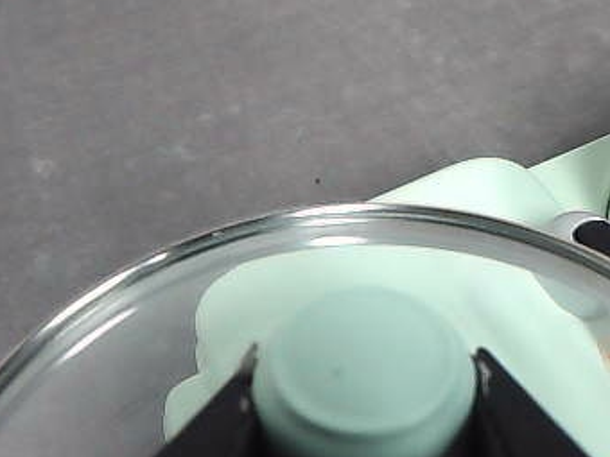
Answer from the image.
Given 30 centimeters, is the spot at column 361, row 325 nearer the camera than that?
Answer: yes
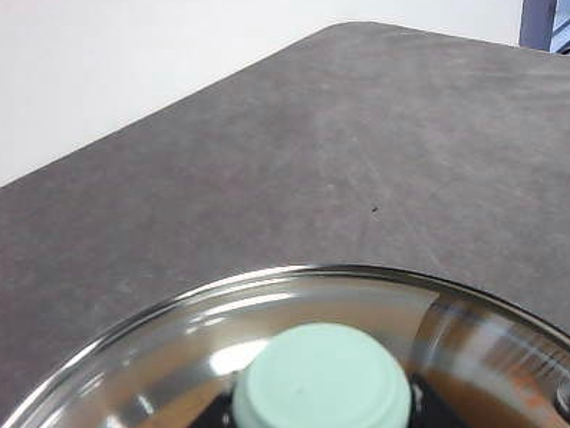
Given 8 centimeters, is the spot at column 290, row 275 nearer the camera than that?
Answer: no
